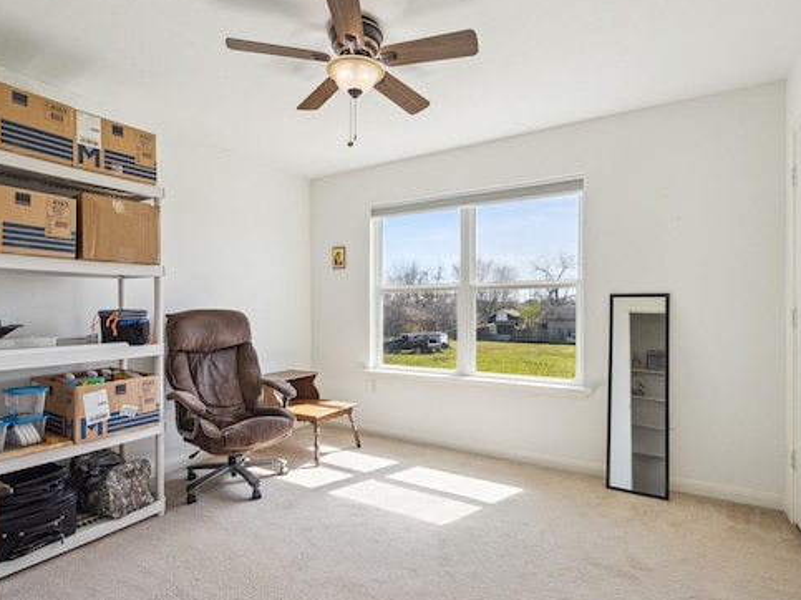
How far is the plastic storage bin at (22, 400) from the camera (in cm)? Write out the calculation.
Edges: (3, 400), (45, 400)
Actual span ≈ 20.8 cm
Span in the image = 45 - 3 = 42 px
Focal length ≈ 470 px
Depth = focal length * actual span / span in the image = 470 * 20.8 / 42 = 232.8 cm
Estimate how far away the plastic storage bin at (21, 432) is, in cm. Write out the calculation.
Edges: (2, 419), (46, 419)
Actual span ≈ 21.0 cm
Span in the image = 46 - 2 = 44 px
Depth = focal length * actual span / span in the image = 470 * 21.0 / 44 = 224.3 cm
